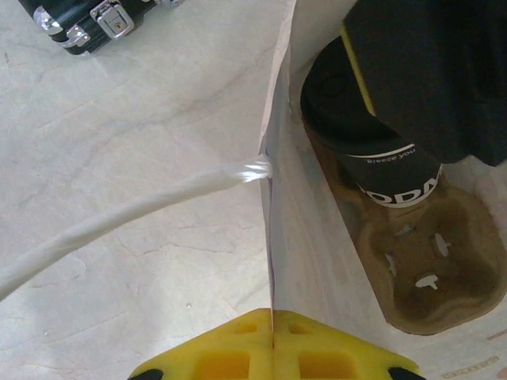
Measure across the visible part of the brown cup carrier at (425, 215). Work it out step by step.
Real span ≈ 10.3 cm
Endpoints: (356, 244), (473, 196)
Span in the image = √((473 − 356)² + (244 − 196)²) = 126 px
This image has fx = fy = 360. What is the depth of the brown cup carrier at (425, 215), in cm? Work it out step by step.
Depth = focal length × real span / span in the image = 360 × 10.3 / 126 = 29.4 cm
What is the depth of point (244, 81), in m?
0.349
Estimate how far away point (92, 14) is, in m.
0.301
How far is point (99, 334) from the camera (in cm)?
33.2
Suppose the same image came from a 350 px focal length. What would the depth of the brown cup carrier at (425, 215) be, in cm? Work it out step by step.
Depth = focal length × real span / span in the image = 350 × 10.3 / 126 = 28.6 cm
